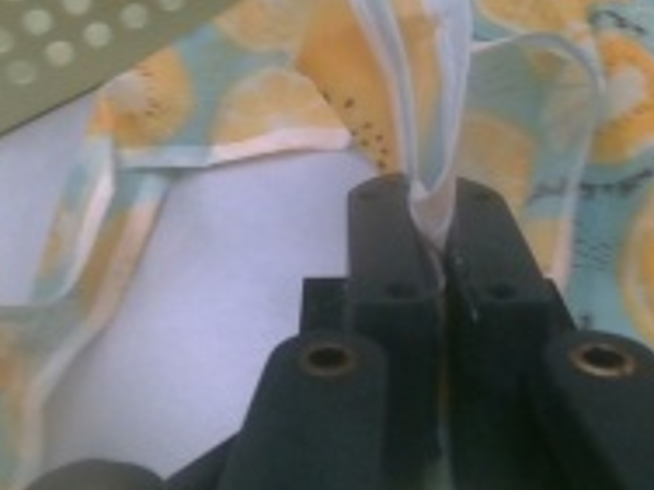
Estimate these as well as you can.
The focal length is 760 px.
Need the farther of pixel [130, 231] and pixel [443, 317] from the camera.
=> pixel [130, 231]
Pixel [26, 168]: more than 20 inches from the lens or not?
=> no
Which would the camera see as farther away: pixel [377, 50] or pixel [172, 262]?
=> pixel [172, 262]
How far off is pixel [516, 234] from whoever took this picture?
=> 3.5 inches
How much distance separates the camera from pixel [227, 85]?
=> 9.9 inches
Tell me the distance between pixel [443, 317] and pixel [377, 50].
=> 1.8 inches
